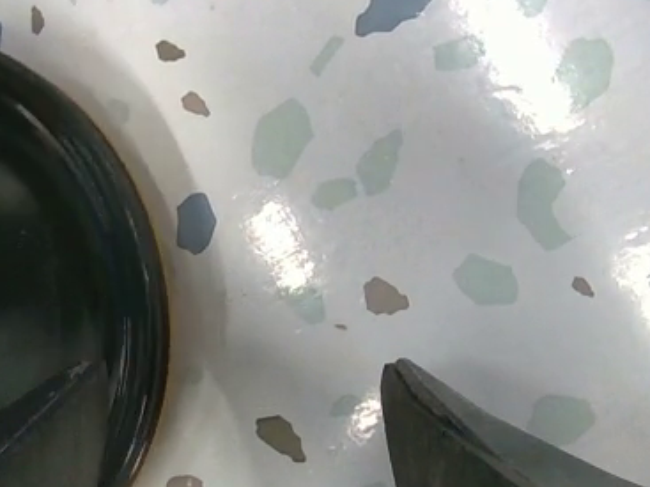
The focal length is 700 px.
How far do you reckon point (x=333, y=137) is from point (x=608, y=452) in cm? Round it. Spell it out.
Nine centimetres.
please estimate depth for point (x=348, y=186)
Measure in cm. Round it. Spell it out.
Seventeen centimetres.
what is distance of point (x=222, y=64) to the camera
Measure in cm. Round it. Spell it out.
Eighteen centimetres.
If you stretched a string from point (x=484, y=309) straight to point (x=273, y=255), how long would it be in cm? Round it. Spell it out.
Five centimetres.
